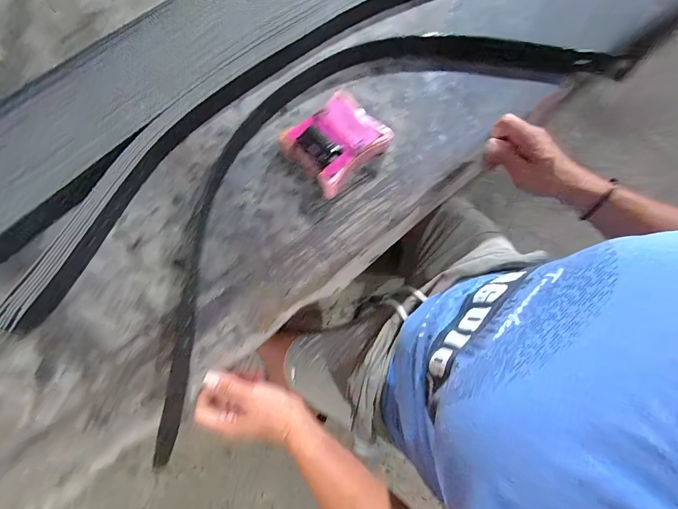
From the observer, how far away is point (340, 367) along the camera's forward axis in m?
0.566

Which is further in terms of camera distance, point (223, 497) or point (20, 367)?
point (223, 497)

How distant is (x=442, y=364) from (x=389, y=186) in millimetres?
254

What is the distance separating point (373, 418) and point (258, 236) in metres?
0.316

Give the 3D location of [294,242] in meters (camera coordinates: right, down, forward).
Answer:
(-0.058, -0.015, 0.441)

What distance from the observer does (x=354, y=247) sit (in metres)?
0.442

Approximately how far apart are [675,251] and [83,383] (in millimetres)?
548

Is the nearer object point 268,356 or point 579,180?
point 579,180

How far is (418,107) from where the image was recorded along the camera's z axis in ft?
1.683

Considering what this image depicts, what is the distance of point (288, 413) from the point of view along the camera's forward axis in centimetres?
39.9

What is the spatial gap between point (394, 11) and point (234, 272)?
519 millimetres

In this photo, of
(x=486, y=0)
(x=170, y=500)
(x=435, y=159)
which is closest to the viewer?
(x=435, y=159)

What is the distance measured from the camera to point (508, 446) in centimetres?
19.2

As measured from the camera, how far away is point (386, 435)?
49.1 centimetres

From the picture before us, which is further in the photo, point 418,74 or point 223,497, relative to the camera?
point 223,497

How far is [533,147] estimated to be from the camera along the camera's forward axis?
39.3cm

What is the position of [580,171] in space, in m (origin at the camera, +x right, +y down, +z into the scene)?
(0.279, -0.096, 0.393)

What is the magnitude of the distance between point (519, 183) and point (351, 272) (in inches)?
9.64

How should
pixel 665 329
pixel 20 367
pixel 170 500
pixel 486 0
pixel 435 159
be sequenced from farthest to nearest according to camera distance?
pixel 170 500 → pixel 486 0 → pixel 435 159 → pixel 20 367 → pixel 665 329

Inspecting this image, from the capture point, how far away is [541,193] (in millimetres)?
426

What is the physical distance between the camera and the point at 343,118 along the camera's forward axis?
45.6cm

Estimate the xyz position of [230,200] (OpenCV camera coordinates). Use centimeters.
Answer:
(-14.5, -7.2, 45.4)

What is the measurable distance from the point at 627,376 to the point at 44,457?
0.513 metres
